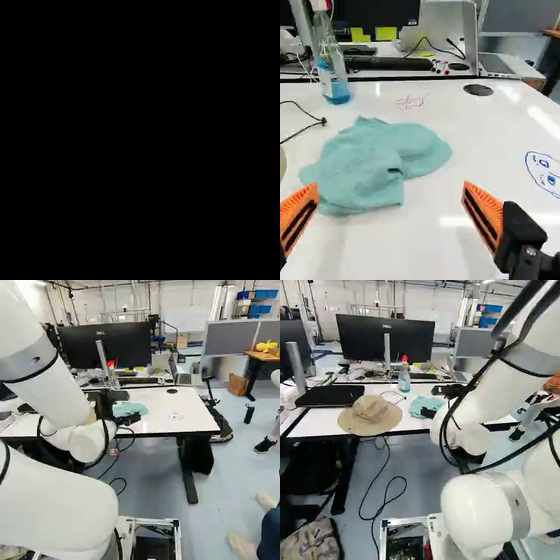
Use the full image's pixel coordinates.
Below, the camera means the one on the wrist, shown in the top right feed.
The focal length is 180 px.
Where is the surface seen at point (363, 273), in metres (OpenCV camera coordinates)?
(-0.061, 0.149, 0.188)

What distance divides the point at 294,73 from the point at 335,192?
0.588m

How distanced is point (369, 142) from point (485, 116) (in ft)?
1.022

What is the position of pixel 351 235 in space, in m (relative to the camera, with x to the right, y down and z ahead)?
(-0.086, 0.122, 0.216)

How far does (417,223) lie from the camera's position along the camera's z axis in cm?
24.5

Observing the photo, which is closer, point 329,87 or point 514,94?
point 329,87

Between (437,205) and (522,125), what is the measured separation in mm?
332

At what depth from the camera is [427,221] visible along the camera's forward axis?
251mm

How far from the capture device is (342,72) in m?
0.450

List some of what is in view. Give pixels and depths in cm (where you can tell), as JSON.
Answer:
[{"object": "crumpled teal-green towel", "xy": [373, 162], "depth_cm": 27.9}, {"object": "spray bottle", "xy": [329, 50], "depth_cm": 41.1}, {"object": "thin black cable", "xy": [298, 132]}]

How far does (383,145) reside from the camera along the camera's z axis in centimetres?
34.5

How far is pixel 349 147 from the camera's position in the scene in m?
0.334

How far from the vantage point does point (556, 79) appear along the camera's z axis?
2.407 m

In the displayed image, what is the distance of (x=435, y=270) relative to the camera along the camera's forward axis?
204 mm

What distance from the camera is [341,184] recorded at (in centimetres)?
25.1

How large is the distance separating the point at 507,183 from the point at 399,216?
19.2 cm

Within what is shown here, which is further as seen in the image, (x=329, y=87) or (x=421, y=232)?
(x=329, y=87)

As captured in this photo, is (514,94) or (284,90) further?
(514,94)
